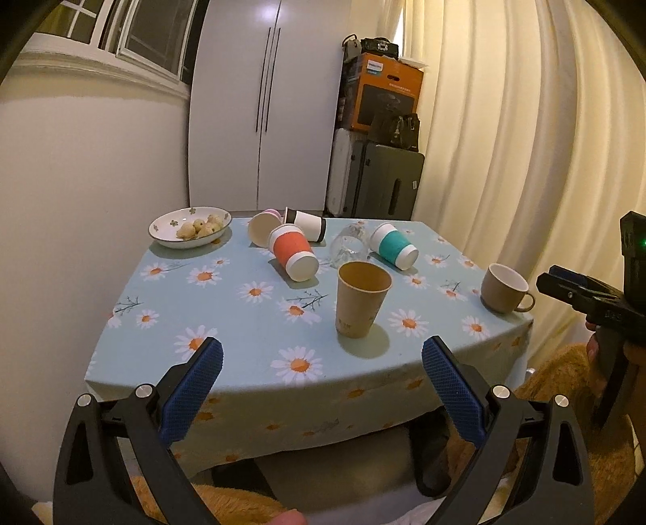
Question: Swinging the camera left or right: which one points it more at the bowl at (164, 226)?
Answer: Left

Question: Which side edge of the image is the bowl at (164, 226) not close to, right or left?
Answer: Right

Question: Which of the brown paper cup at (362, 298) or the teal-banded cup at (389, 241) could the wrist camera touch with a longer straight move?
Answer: The teal-banded cup

